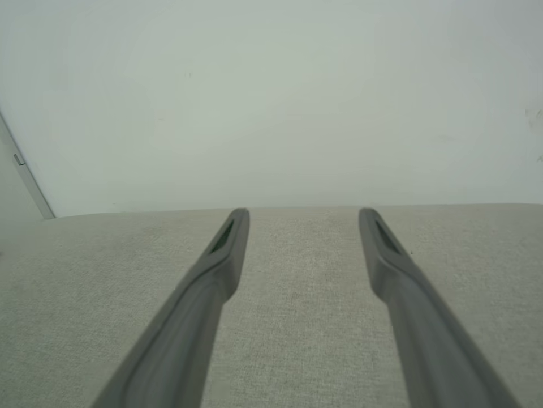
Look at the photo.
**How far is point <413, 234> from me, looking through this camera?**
34.8 cm.

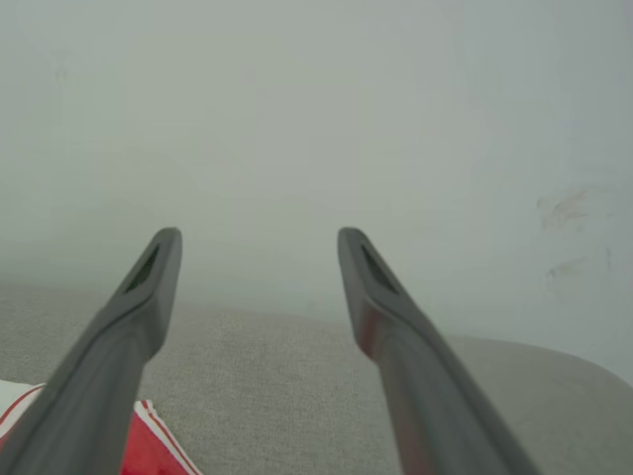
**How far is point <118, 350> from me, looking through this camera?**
7.0 cm.

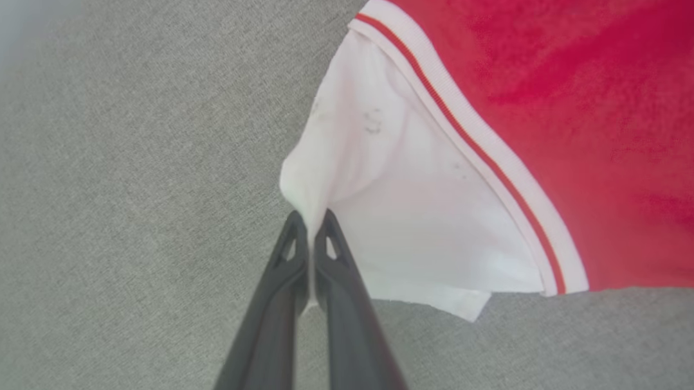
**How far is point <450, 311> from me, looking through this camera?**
15.4 cm.

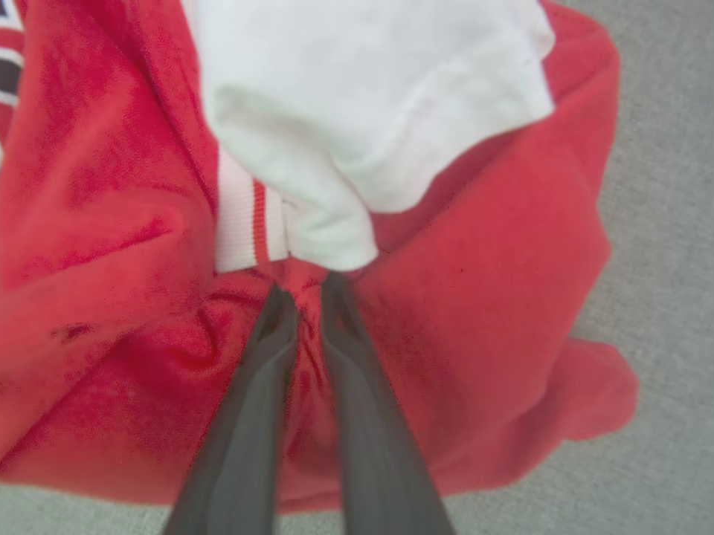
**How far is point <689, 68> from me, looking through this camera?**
12.3 cm.

